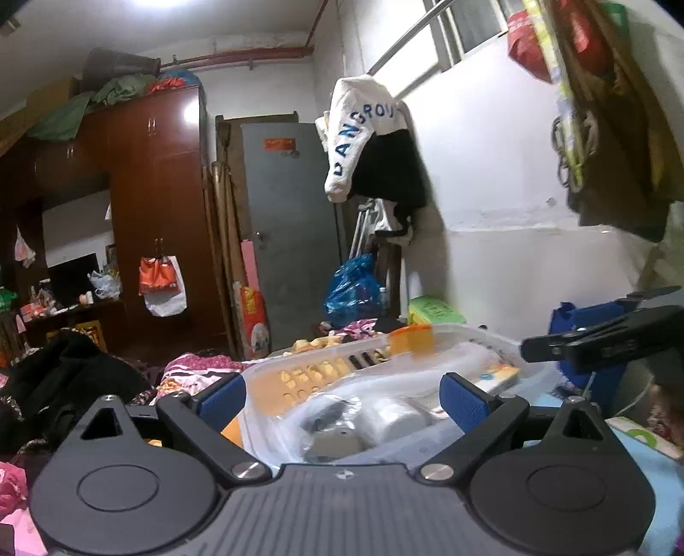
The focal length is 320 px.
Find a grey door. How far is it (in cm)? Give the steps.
Position in the image: (291, 231)
Edges: (251, 238), (336, 224)
Apparent span = √((336 − 251)² + (238 − 224)²) = 86 px
Physical span ≈ 75.1 cm
Distance = focal length × physical span ÷ apparent span = 320 × 75.1 ÷ 86 = 279.4 cm
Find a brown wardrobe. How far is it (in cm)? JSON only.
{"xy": [158, 205], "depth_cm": 200.2}
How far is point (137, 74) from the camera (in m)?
1.715
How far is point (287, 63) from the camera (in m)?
2.475
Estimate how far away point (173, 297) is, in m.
2.117
